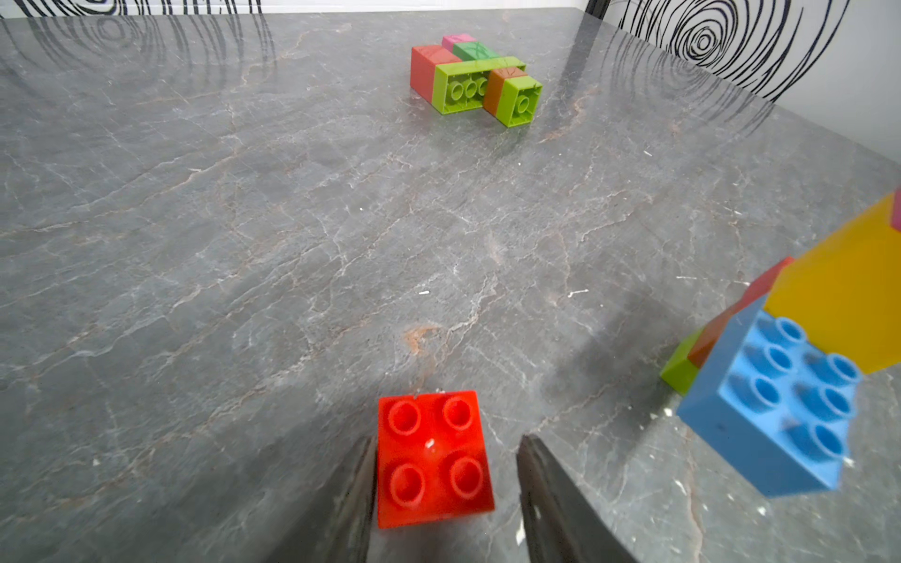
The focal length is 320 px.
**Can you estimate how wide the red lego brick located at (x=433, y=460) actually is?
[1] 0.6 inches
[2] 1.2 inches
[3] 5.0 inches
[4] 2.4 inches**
[2] 1.2 inches

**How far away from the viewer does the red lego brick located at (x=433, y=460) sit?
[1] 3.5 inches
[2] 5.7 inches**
[1] 3.5 inches

